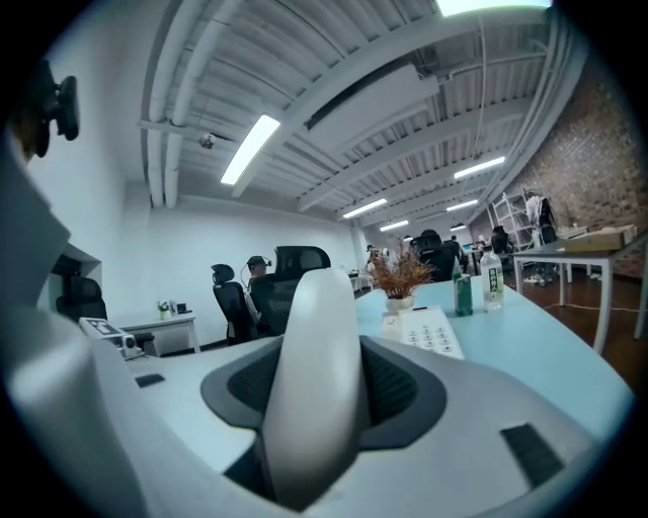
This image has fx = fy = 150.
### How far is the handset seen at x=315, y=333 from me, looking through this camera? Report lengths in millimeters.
The distance between the lens and the handset seen at x=315, y=333 is 98 mm.

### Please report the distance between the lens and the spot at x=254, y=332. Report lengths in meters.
The range from the camera to the spot at x=254, y=332 is 1.309 m.

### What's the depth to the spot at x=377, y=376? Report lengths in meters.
The spot at x=377, y=376 is at a depth of 0.075 m.

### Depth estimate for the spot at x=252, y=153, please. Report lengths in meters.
The spot at x=252, y=153 lies at roughly 1.429 m from the camera.

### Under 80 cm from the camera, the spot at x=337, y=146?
No.

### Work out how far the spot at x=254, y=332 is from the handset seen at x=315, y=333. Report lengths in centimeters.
From the spot at x=254, y=332 to the handset seen at x=315, y=333 it is 153.1 cm.

